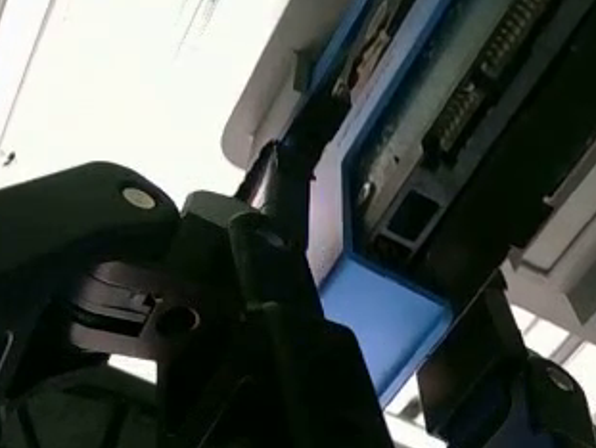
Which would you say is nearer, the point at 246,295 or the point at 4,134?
the point at 246,295

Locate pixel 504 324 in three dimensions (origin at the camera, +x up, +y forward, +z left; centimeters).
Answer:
(-1.7, 12.9, -3.6)

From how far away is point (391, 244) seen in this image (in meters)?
0.12

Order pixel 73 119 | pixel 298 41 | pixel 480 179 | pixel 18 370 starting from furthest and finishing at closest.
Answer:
pixel 73 119 → pixel 298 41 → pixel 480 179 → pixel 18 370

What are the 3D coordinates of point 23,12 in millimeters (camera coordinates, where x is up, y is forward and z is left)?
(72, 266, 93)

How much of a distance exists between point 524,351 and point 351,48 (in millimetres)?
99

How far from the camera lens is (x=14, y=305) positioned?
8.5cm

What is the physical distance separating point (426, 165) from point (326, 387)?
48 mm

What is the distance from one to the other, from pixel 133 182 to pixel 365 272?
0.126 ft

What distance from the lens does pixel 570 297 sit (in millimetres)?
295

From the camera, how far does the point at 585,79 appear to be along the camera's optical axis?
4.32 inches

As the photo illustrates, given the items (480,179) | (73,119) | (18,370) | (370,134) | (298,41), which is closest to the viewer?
(18,370)

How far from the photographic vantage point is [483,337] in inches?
5.04

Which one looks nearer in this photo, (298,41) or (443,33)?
(443,33)

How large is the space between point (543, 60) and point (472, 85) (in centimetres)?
1.1

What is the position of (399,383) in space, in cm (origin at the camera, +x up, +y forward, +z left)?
(-2.7, 12.7, -1.7)

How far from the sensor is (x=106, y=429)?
4.509ft

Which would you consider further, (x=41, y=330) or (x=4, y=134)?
(x=4, y=134)

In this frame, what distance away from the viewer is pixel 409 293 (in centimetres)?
12.2

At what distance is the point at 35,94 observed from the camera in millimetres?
279

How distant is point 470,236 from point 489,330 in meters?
0.02

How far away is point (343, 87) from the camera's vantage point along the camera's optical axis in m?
0.19

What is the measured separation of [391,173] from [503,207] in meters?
0.02
